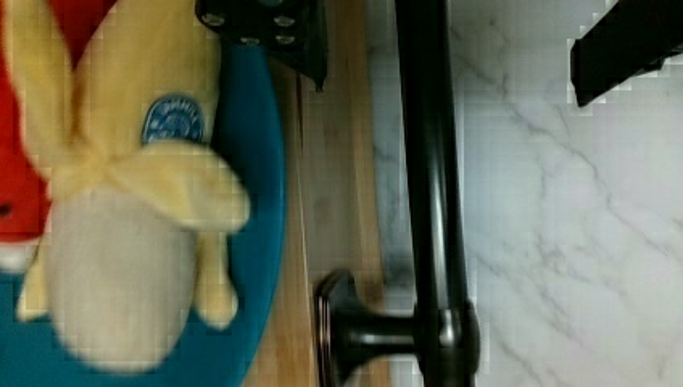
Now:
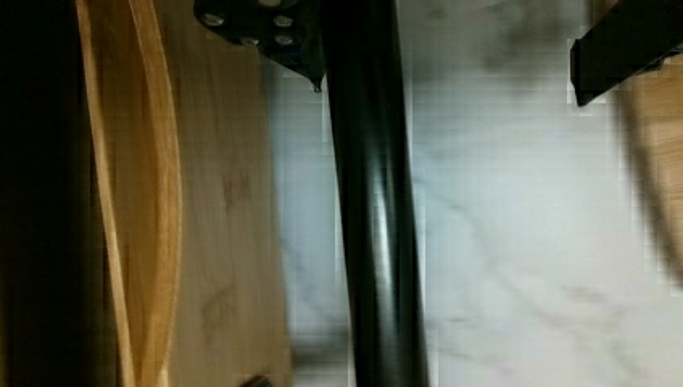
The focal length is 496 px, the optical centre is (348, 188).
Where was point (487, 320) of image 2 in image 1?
[600, 246]
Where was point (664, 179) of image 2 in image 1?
out of view
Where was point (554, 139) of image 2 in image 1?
[662, 96]
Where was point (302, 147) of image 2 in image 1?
hidden
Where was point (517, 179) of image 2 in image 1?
[630, 130]
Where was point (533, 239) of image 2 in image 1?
[642, 179]
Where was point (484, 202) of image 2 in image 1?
[600, 149]
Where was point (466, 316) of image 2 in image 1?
[582, 244]
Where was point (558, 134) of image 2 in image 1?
[665, 92]
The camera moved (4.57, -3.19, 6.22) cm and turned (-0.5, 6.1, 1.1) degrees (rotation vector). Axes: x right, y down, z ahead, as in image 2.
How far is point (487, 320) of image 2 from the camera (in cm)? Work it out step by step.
In image 1: (600, 246)
Lens distortion: small
Corrected for the turn = (600, 246) rotated by (0.5, -6.1, -1.1) degrees = (538, 235)
Disparity in y = 235 - 320 = -85 px
Pixels from centre = 235 - 188 = 47 px
Depth = (focal length * move down - pixels from centre * move ahead) / disparity = (496 * (-3.19) - 47 * 6.22) / (-85) = (-1582.24 - 292.34) / (-85) = -1874.58 / (-85) = 22.1 cm
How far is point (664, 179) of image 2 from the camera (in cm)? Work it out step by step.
In image 1: out of view, so can't triangulate
Depth ~ 19.0 cm
